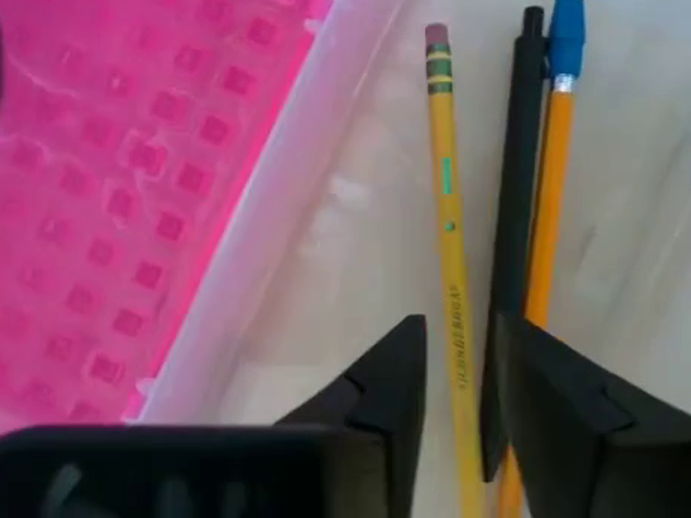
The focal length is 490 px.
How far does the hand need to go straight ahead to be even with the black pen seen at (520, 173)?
Looks like 47 millimetres.
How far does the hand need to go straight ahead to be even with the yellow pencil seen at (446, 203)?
Looks like 40 millimetres.
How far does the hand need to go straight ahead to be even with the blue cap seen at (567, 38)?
Looks like 58 millimetres.
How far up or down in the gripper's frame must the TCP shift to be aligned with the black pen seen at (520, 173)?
The up/down offset of the black pen seen at (520, 173) from the tool axis, in the gripper's frame, is 28 millimetres up.
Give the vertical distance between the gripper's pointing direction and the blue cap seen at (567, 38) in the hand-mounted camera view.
Shift 66 millimetres up to line up.
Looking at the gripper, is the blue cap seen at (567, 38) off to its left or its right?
The answer is right.
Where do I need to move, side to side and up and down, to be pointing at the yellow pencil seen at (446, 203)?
2 millimetres to the left and 21 millimetres up should do it.
